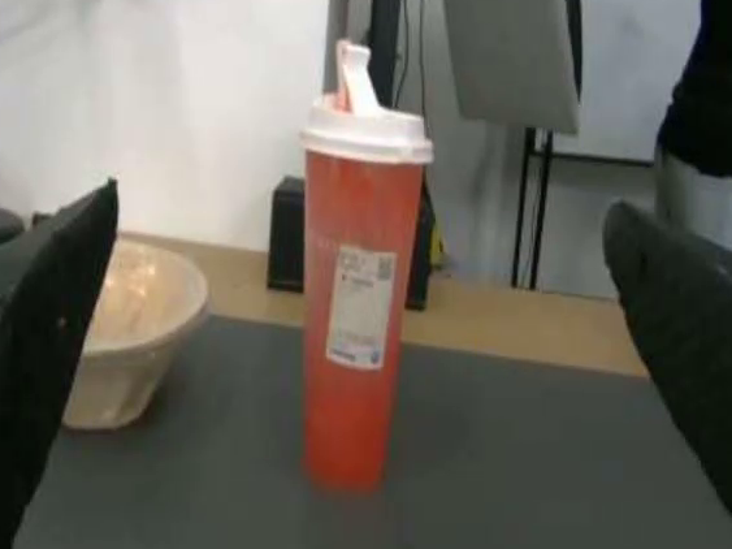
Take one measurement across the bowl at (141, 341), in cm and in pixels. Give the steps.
Physical size: about 15.9 cm
Edge pixels: (114, 428), (170, 251)
Size in pixels = sqrt((170 - 114)^2 + (428 - 251)^2) = 186 px
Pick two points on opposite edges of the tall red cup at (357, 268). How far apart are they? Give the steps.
Physical size: about 6.7 cm
Edge pixels: (306, 261), (409, 277)
Size in pixels = sqrt((409 - 306)^2 + (277 - 261)^2) = 104 px
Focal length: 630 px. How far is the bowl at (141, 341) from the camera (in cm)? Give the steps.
Distance from the camera = focal length * physical size / size in pixels = 630 * 15.9 / 186 = 53.9 cm
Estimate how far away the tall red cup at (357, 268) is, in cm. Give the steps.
Distance from the camera = focal length * physical size / size in pixels = 630 * 6.7 / 104 = 40.6 cm
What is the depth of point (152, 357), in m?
0.432
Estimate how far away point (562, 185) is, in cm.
293.1
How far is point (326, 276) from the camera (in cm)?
40.2
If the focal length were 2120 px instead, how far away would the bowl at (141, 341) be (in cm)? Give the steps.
Distance from the camera = focal length * physical size / size in pixels = 2120 * 15.9 / 186 = 181.2 cm
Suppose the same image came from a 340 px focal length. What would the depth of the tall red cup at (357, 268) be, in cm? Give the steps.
Distance from the camera = focal length * physical size / size in pixels = 340 * 6.7 / 104 = 21.9 cm
